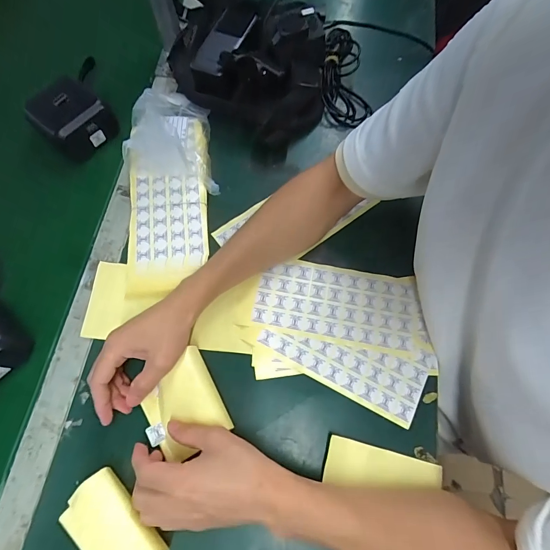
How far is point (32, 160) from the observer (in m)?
0.823

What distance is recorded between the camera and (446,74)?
256mm

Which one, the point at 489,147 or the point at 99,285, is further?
the point at 99,285

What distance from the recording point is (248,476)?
11.26 inches

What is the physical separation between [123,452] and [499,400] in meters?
0.383

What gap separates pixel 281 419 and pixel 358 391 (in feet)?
0.294

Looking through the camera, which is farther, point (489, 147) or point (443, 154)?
point (443, 154)

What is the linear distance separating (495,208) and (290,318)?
0.750ft

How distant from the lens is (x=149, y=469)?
0.294 metres

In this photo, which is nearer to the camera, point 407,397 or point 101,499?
point 101,499

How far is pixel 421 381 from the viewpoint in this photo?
379 millimetres

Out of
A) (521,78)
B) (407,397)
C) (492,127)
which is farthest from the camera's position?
(407,397)

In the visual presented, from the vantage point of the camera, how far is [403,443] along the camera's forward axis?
0.358 m

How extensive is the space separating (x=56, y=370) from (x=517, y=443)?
470 mm

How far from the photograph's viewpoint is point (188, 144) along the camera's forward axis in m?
0.460

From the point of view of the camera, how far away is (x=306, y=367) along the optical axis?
38.3 centimetres

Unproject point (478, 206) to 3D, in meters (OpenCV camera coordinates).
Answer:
(0.160, -0.054, 0.267)

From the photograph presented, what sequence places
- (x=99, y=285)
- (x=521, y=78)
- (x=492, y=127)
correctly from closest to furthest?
1. (x=521, y=78)
2. (x=492, y=127)
3. (x=99, y=285)

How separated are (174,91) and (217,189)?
0.563ft

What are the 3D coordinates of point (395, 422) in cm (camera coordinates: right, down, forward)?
(12.8, 15.8, 36.4)

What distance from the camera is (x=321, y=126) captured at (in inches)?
19.55

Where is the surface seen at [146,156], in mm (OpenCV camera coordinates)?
(-162, -149, 428)

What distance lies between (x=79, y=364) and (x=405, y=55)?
63.4 cm
